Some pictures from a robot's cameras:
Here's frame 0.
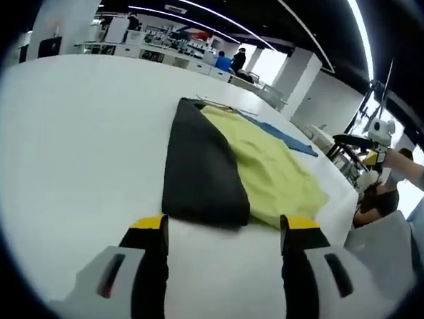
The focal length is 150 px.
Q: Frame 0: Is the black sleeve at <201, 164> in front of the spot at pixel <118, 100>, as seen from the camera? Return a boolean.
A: true
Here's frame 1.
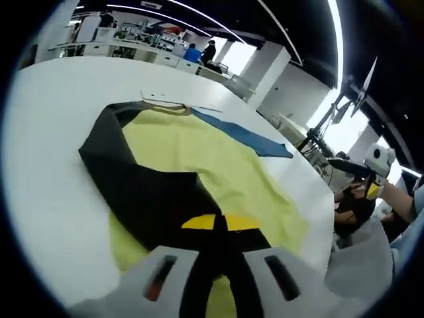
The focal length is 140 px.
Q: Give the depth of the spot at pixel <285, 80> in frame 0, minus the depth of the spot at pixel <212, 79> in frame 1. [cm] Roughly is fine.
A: 112 cm
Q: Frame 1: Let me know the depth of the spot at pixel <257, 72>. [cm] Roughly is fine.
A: about 363 cm
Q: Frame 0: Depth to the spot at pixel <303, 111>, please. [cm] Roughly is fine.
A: about 423 cm
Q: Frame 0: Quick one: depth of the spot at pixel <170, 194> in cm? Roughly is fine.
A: about 16 cm
